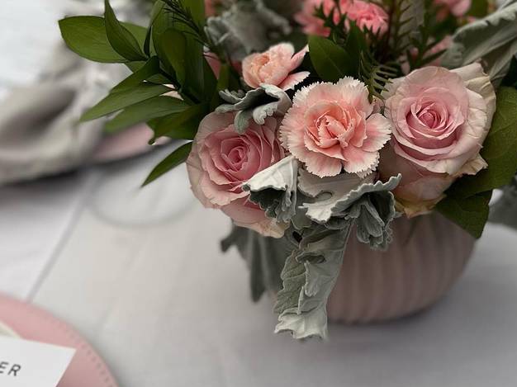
Hey, which is nearer the camera, the dusty miller leaf at (310, 282) or the white ribbed planter? dusty miller leaf
Estimate, in the real 3D scene, the distance from the white ribbed planter at (400, 271) to the dusty miller leaf at (310, 282). (in m) Number only. 0.117
